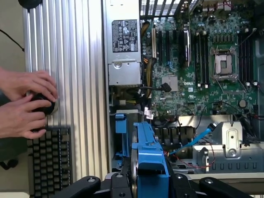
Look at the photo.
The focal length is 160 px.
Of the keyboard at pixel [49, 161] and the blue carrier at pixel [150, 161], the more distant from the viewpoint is the keyboard.
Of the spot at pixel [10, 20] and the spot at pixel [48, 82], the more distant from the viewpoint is the spot at pixel [10, 20].
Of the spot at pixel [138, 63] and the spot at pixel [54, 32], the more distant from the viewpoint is the spot at pixel [54, 32].
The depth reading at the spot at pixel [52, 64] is 50 cm.
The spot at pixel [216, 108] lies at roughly 46 cm from the camera.
